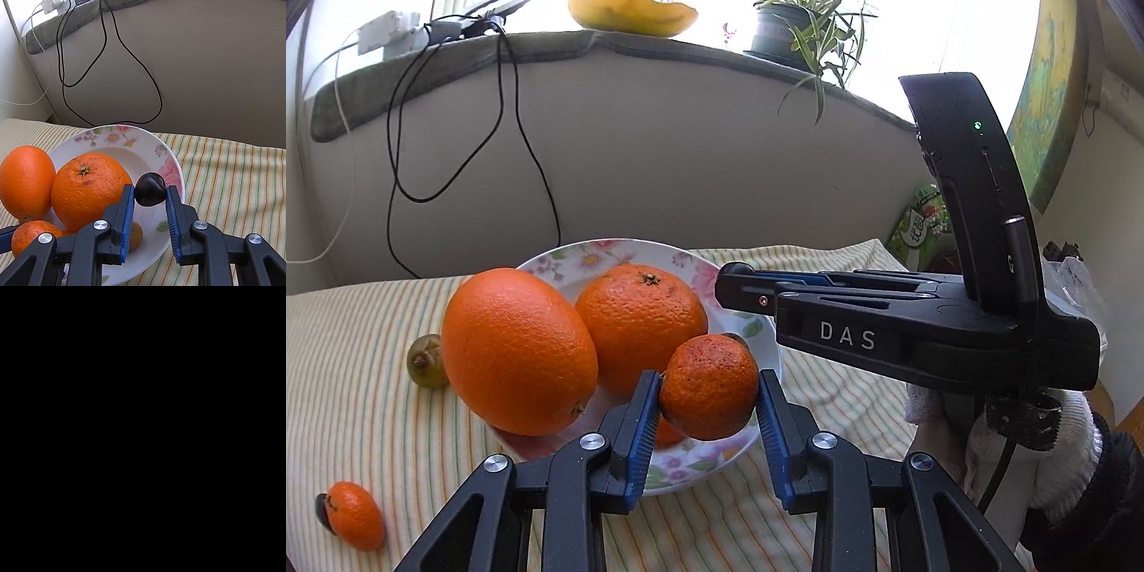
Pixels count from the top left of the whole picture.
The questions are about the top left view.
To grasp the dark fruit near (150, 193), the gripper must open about 2.0 cm.
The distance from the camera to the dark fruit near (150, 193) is 11.0 cm.
